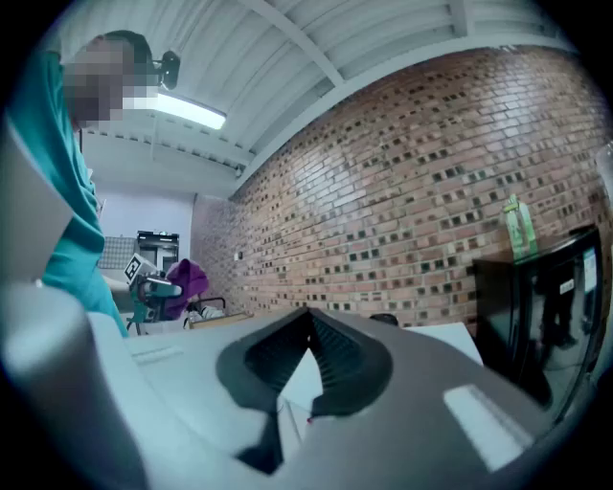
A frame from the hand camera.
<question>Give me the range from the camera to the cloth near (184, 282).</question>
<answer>Looks like 24.7cm.</answer>
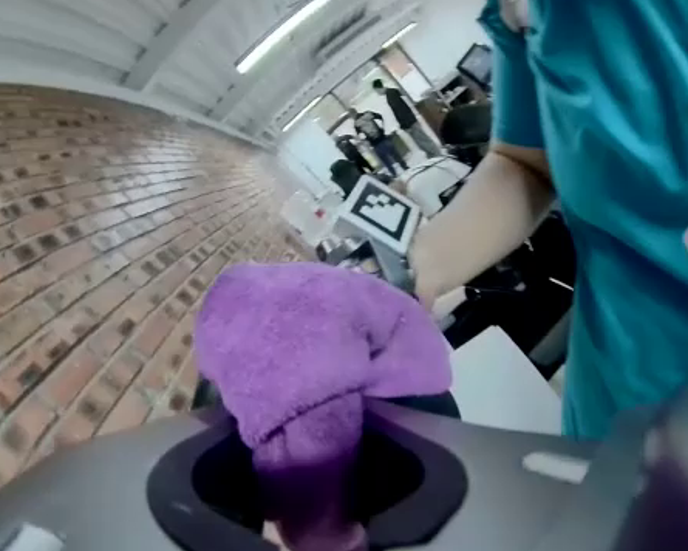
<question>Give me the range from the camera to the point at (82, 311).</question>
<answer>Looks like 25.9cm.</answer>
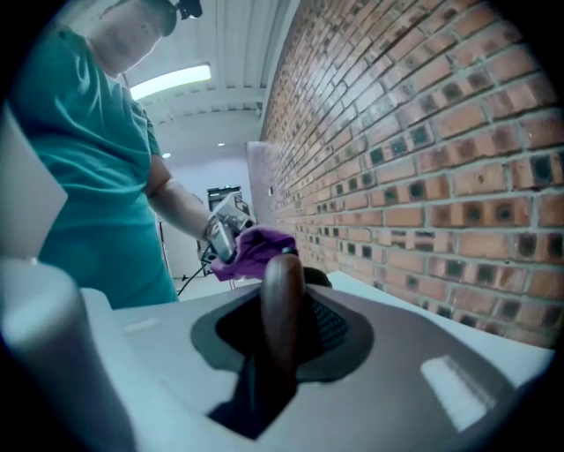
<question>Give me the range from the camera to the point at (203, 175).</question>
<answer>Looks like 425.8cm.</answer>
